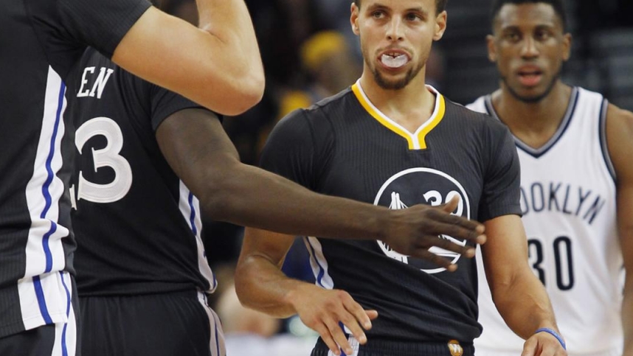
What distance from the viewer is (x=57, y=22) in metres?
6.31

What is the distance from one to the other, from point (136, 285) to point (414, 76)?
142 centimetres

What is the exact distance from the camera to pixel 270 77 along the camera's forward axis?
957 inches

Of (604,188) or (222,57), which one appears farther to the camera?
(604,188)

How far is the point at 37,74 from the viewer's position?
20.8 ft

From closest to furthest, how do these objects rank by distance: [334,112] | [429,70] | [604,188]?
[334,112] → [604,188] → [429,70]

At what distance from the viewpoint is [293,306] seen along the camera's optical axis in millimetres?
7702

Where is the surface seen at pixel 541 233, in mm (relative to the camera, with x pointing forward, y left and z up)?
(11148, -1159, -285)

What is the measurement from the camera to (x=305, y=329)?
59.0 ft

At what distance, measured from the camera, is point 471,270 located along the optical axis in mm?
8513

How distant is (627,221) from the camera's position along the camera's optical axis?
10.9 m

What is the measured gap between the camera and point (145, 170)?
8216mm

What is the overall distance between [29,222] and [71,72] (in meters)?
0.53

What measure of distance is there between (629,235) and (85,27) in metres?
5.24

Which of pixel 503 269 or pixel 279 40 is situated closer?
pixel 503 269

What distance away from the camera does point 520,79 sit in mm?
11354

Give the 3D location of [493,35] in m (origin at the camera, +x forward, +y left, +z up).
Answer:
(11.84, -0.97, 0.78)

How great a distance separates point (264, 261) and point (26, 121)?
86.9 inches

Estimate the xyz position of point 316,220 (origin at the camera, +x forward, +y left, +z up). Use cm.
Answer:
(680, 0, -13)

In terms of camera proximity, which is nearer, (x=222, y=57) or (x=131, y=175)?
(x=222, y=57)

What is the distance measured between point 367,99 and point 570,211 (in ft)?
8.72

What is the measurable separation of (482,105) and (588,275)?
1.15m

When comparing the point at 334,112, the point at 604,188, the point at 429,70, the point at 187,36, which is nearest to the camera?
the point at 187,36
